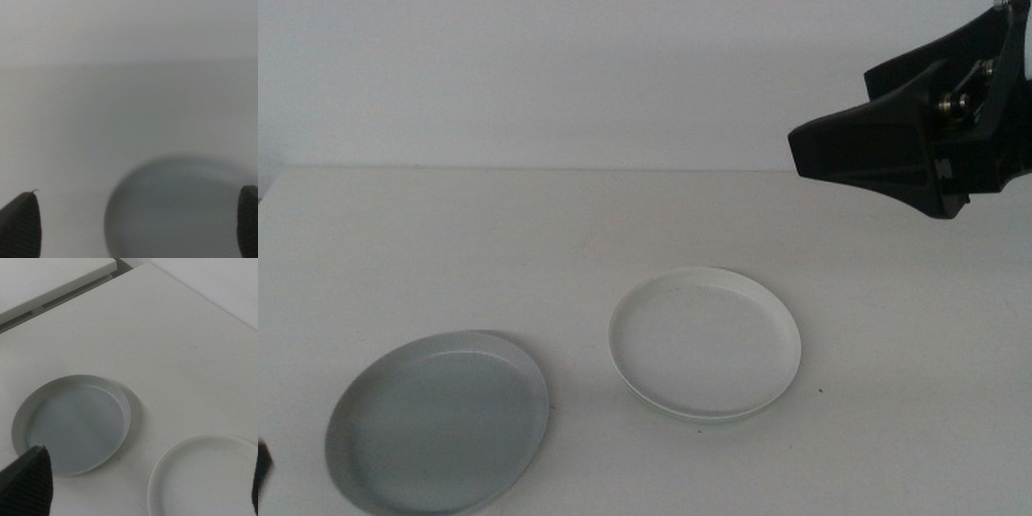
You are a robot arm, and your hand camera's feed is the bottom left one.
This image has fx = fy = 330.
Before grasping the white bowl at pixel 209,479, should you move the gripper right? yes
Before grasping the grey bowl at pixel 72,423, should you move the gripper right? no
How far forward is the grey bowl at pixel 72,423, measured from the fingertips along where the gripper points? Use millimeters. The along-axis distance from the fingertips to the grey bowl at pixel 72,423 works out to 373 mm.
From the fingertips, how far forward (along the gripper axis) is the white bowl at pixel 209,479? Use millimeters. To be level with the white bowl at pixel 209,479, the gripper must still advance 286 mm.
